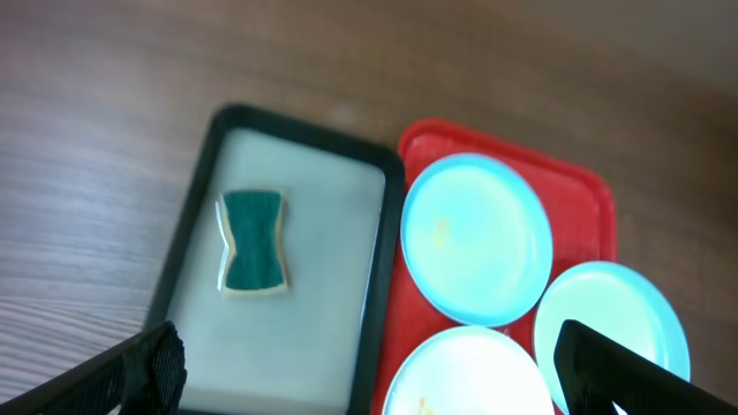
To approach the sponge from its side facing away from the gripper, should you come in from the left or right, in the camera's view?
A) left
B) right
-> A
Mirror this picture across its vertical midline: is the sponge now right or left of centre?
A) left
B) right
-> B
